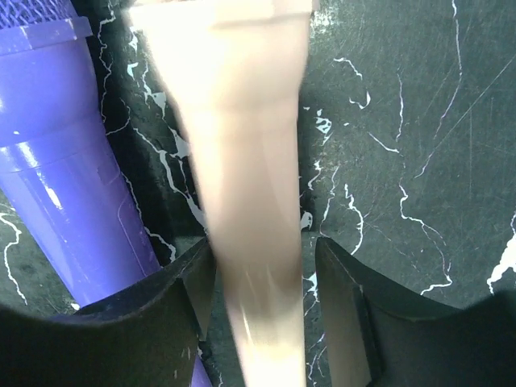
If a divider were set up midway between the purple microphone seen at (x=14, y=93) and the peach-coloured microphone seen at (x=227, y=44), which compartment would the purple microphone seen at (x=14, y=93) end up in, from the camera's view: left or right?
Answer: left
Nudging the purple microphone seen at (x=14, y=93) so it sits further from the image's vertical centre line means moving it which way, left or right?
Answer: left
